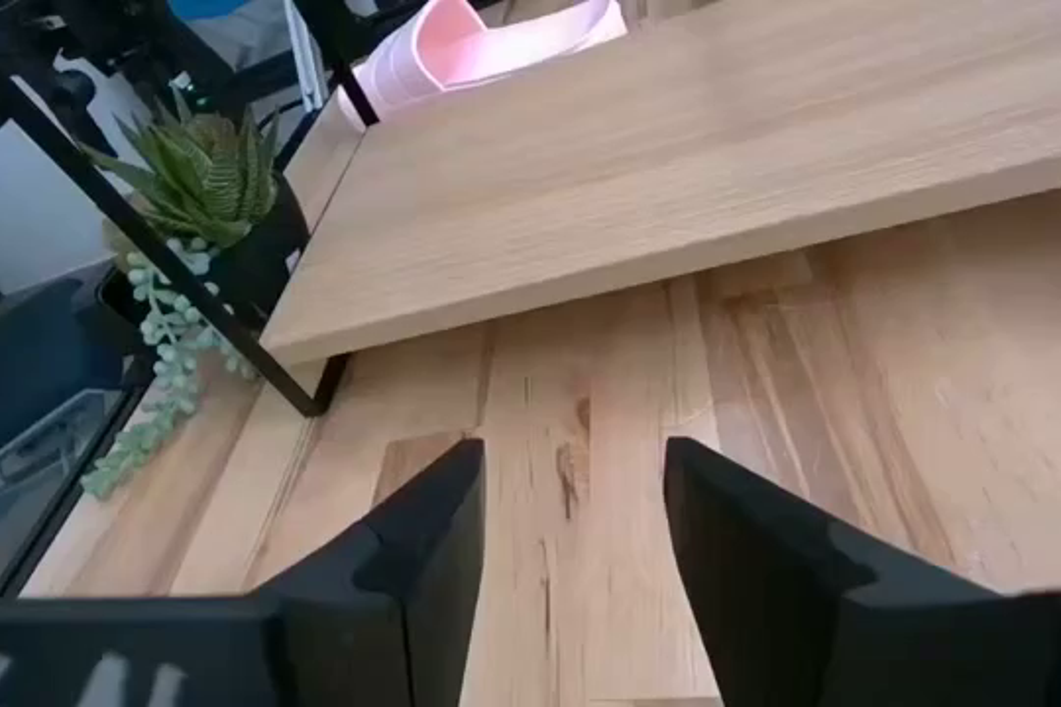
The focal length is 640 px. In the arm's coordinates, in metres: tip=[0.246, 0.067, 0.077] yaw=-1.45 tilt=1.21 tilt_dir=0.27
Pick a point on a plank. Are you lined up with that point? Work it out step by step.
Plank: at (669, 148)
Spot straight below the gripper: (694, 669)
Offset right in the picture ≈ 0.034 m (as if seen from straight overhead; perspective puts the point's pixel left of the landing spot)
Offset up in the picture ≈ 0.181 m
Picture right, in the arm's axes = (cos(yaw), sin(yaw)) = (cos(-1.45), sin(-1.45)) = (0.121, -0.993)
Picture up, in the arm's axes = (-sin(yaw), cos(yaw)) = (0.993, 0.121)
Move = offset right × picture right + offset up × picture up = 0.034 × (0.121, -0.993) + 0.181 × (0.993, 0.121) = (0.184, -0.012) m
New position = tip + move = (0.246, 0.067) + (0.184, -0.012) = (0.430, 0.055) m
Distance to move = √(0.184² + (-0.012)²) = 0.184 m
Lined up (within 0.02 m)? 0.184 ≥ 0.02, so no
